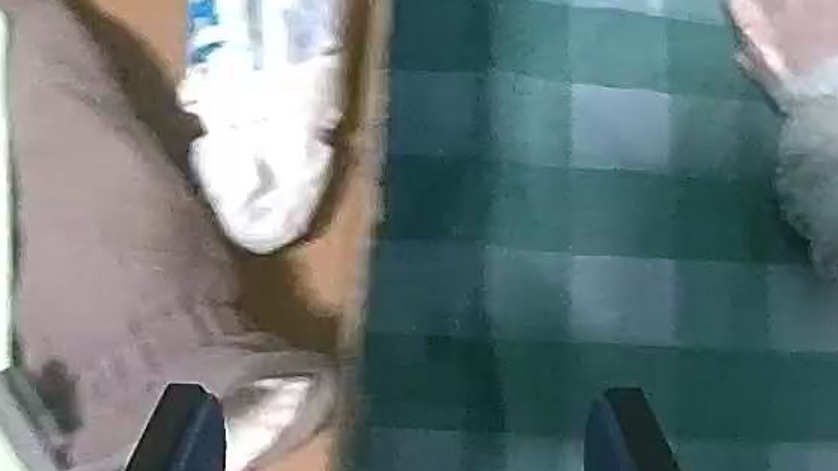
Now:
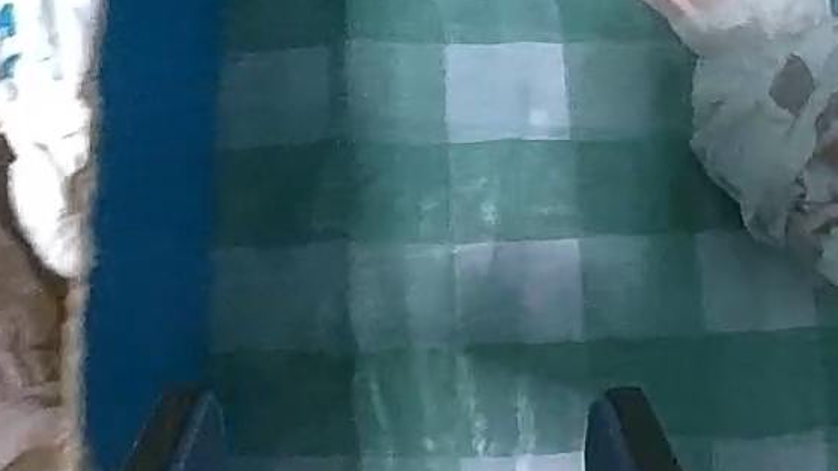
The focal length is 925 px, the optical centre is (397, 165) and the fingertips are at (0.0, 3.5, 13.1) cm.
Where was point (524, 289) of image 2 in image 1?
[627, 298]
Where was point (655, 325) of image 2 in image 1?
[729, 339]
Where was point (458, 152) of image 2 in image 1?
[578, 177]
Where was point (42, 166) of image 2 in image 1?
[235, 144]
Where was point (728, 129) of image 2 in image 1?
[810, 178]
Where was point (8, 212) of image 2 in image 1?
[194, 183]
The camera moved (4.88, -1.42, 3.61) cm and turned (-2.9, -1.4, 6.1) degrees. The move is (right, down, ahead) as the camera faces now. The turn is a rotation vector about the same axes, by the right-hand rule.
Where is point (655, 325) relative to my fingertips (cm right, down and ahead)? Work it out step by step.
Same point in image 1: (729, 339)
Lens distortion: too large to triangulate
Depth by eye: about 24.7 cm
Right of the camera: about 7.2 cm
Down from the camera: about 4.5 cm
From the fingertips = (right, down, depth) - fingertips = (7.2, 4.5, 24.7) - (0.0, 3.5, 13.1) = (7.2, 1.0, 11.6) cm
If I closed now, would that point be between the fingertips? no
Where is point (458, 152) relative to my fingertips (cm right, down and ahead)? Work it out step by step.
Same point in image 1: (578, 177)
Lens distortion: small
With the camera's turn undone = (578, 177) rotated by (2.9, 1.4, -6.1) degrees = (600, 110)
Parallax in x = 600 - 458 = 142 px
Pixels from centre = 600 - 397 = 203 px
Depth = (focal length * move right - pixels from centre * move ahead) / parallax = (925 * 4.88 - 203 * 3.61) / 142 = (4514 - 732.83) / 142 = 3781.17 / 142 = 26.6 cm
Right of the camera = (x - centre x) * depth / focal length = (458 - 397) * 26.6 / 925 = 1.8 cm
Down from the camera = (y - centre y) * depth / focal length = (152 - 165) * 26.6 / 925 = -0.4 cm
From the fingertips = (right, down, depth) - fingertips = (1.8, -0.4, 26.6) - (0.0, 3.5, 13.1) = (1.8, -3.9, 13.5) cm
If I closed now, would that point be between the fingertips? no
